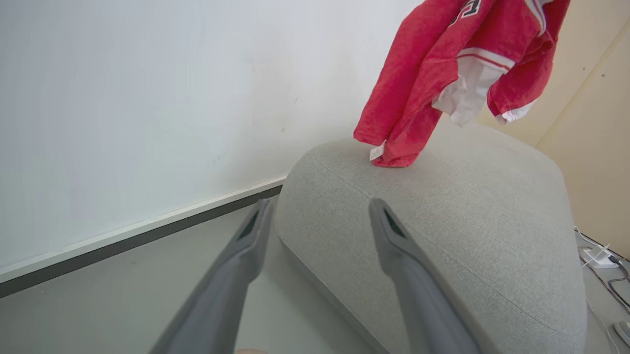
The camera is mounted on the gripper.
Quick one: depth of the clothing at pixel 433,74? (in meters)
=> 0.318 meters
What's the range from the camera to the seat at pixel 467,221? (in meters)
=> 0.384 meters
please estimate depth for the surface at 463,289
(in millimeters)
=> 330 millimeters
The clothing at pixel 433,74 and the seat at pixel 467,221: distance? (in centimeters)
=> 23.4 centimeters
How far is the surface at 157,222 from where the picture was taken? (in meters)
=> 0.565 meters
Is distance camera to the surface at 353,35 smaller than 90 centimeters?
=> yes
